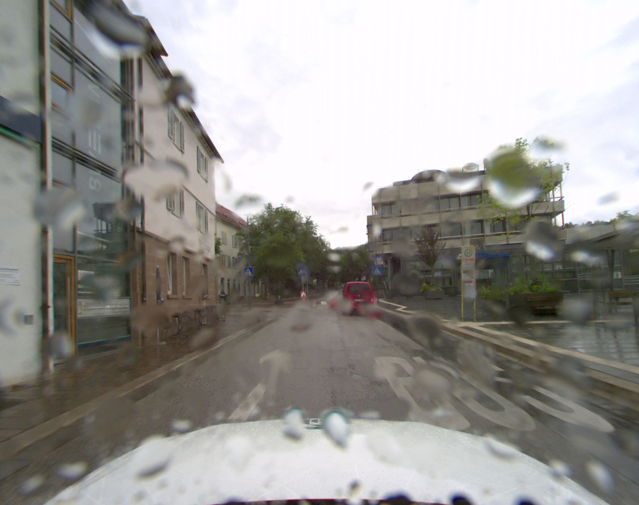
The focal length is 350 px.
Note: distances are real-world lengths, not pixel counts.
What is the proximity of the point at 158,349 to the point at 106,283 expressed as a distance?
2.33m

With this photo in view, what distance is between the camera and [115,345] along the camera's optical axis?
9.52 metres

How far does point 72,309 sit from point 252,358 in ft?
13.3

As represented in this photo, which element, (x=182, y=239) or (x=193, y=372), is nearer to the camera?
(x=193, y=372)

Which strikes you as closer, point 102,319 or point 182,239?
point 102,319

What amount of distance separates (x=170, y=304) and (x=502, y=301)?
13.6 metres

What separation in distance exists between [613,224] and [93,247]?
319 feet

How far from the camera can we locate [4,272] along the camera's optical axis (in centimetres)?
546

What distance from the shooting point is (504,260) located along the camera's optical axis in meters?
39.6

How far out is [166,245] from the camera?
11802mm

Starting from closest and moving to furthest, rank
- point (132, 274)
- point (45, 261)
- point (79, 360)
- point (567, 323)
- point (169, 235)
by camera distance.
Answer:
point (45, 261), point (79, 360), point (132, 274), point (169, 235), point (567, 323)

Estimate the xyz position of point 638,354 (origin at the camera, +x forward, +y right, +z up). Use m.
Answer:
(6.17, 5.62, -1.79)

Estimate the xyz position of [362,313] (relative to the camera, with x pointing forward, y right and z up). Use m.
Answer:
(19.80, 2.40, -3.47)

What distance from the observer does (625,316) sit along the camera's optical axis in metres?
11.9

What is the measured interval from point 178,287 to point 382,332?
7.46m

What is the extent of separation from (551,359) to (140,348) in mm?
9475

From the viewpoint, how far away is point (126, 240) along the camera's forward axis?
31.7ft

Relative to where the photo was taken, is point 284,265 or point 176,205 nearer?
point 176,205

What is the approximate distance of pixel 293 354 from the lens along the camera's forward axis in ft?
25.9

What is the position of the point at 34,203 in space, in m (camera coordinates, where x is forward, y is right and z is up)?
(6.16, -4.99, 0.84)

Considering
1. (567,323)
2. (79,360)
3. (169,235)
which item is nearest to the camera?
(79,360)

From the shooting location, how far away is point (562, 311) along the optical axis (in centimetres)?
1410

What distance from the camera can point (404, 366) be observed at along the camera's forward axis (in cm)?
670
